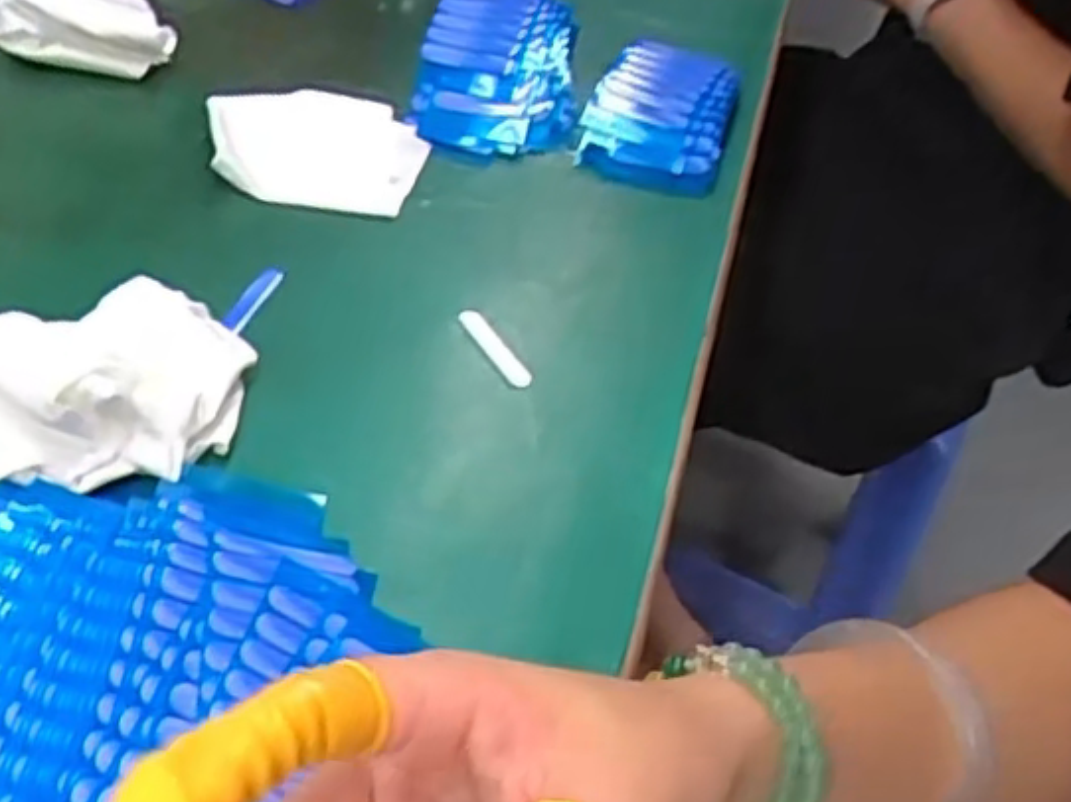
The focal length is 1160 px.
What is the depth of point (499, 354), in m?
0.503
